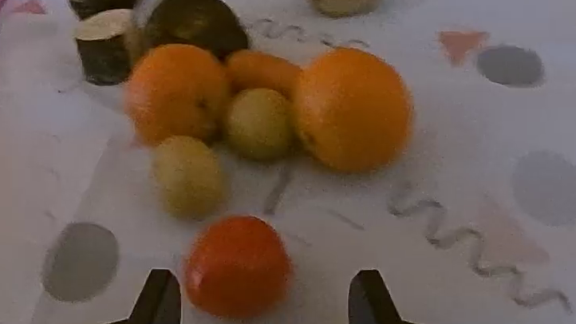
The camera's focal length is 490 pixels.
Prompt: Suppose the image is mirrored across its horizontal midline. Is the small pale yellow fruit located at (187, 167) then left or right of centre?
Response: left

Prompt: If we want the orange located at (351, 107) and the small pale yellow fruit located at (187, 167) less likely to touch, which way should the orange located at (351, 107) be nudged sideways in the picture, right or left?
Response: right

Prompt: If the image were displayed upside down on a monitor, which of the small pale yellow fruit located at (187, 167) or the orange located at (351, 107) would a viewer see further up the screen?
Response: the small pale yellow fruit

